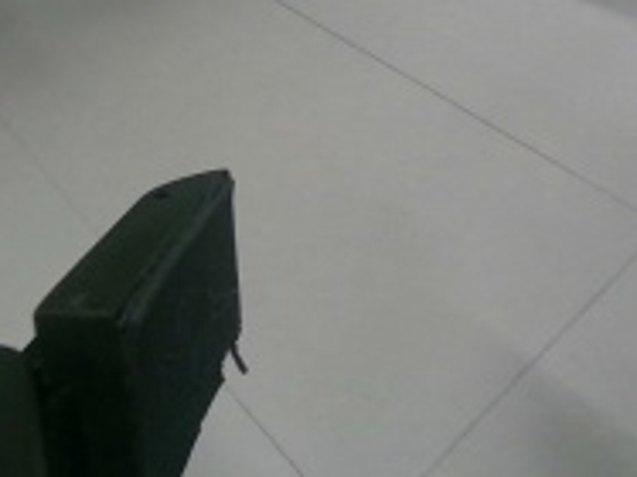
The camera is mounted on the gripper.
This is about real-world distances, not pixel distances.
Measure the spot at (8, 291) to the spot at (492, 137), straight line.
5.2 inches.

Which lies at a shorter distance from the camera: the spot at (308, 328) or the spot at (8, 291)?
The spot at (308, 328).

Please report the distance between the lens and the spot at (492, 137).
7.4 inches.

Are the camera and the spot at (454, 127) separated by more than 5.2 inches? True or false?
True.

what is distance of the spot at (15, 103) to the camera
9.9 inches.

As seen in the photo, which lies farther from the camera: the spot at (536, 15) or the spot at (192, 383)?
The spot at (536, 15).

